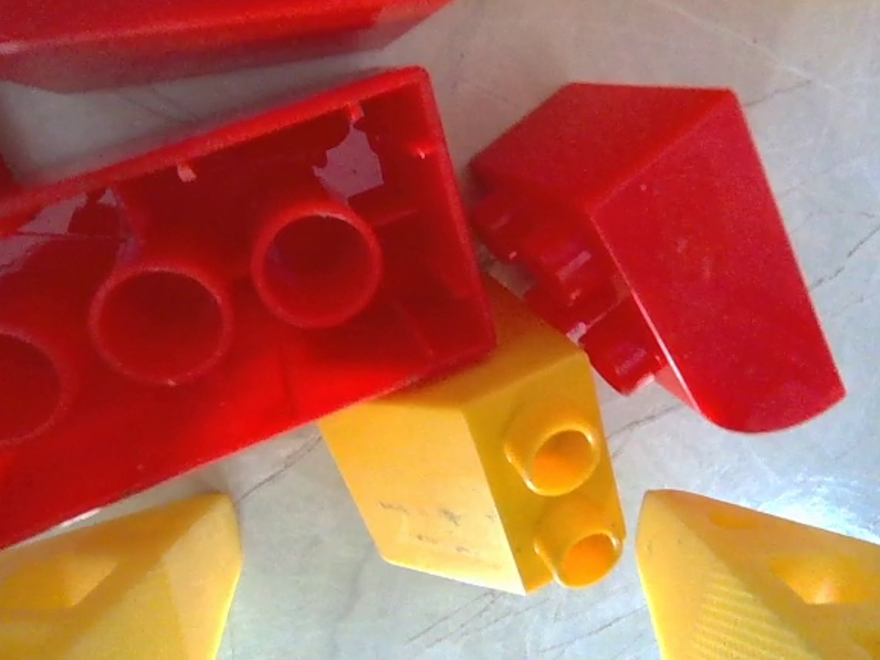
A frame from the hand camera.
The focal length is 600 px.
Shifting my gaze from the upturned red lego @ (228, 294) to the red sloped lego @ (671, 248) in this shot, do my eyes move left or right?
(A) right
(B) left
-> (A)
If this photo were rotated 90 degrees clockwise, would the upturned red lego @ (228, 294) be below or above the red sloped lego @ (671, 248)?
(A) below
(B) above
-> (B)
